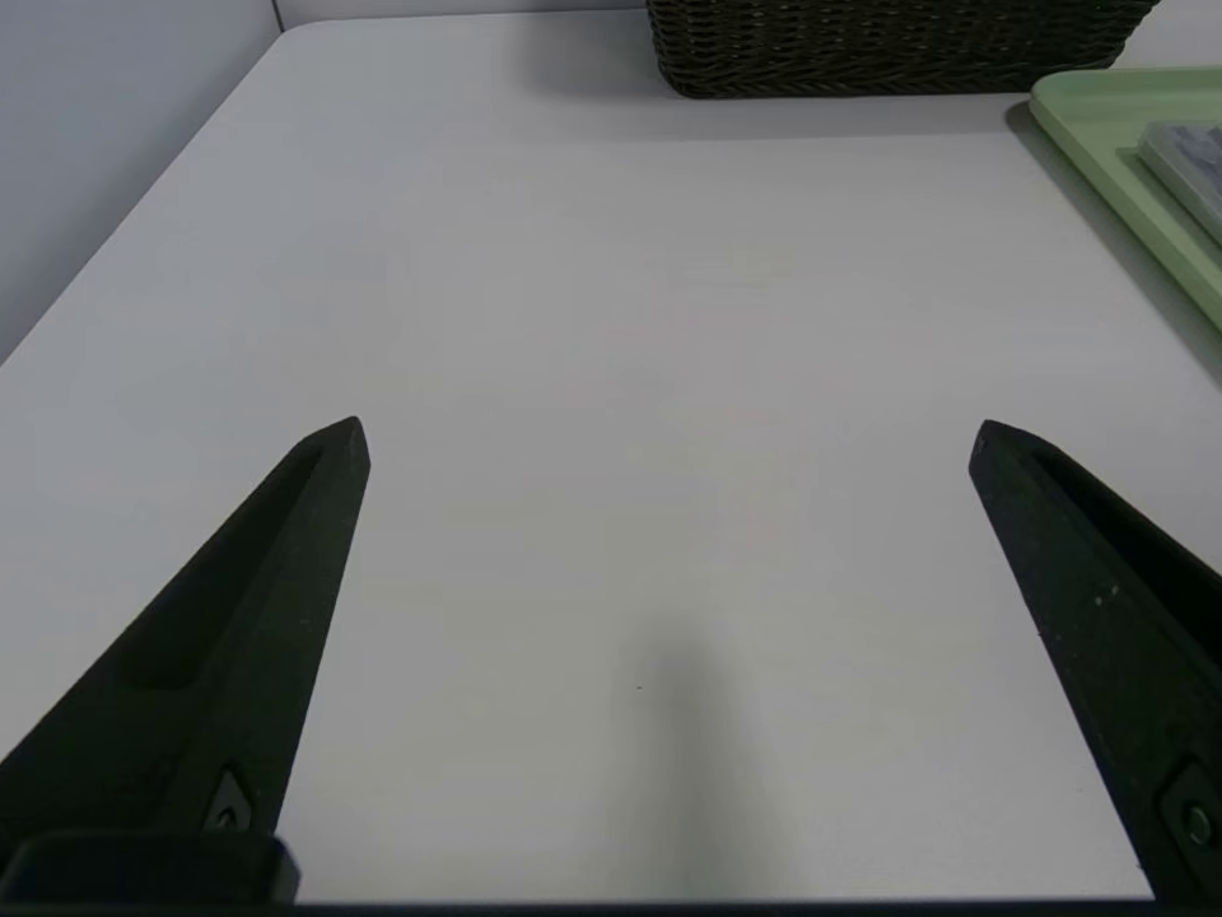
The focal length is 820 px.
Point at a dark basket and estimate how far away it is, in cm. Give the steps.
Position in the image: (738, 46)
Endpoints: (656, 49), (1122, 49)
Apparent size = 1122 − 656 = 466 px
Actual size ≈ 23.6 cm
Depth = focal length × actual size / apparent size = 820 × 23.6 / 466 = 41.5 cm
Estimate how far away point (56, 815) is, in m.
0.062
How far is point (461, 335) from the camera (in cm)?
30.0
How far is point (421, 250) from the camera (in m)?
0.343
